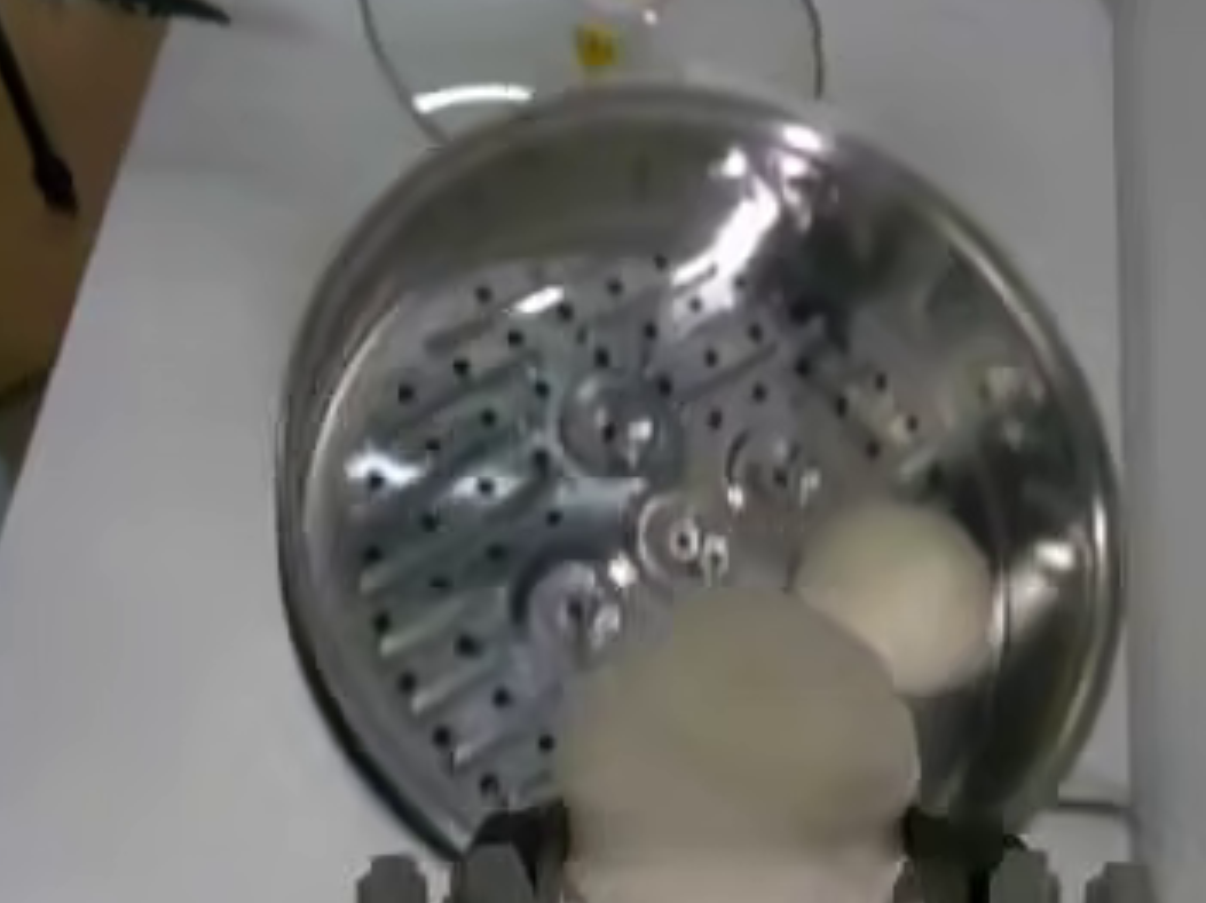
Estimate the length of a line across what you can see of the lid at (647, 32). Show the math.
Actual size ≈ 28.5 cm
Edge pixels: (369, 32), (816, 32)
Apparent size = 816 − 369 = 447 px
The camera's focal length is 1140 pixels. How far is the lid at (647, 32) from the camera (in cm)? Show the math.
Distance from the camera = focal length × actual size / apparent size = 1140 × 28.5 / 447 = 72.7 cm
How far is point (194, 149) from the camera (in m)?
0.59
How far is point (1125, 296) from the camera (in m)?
0.75
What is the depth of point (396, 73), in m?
0.64
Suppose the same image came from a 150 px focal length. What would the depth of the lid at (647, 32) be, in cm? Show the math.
Distance from the camera = focal length × actual size / apparent size = 150 × 28.5 / 447 = 9.6 cm
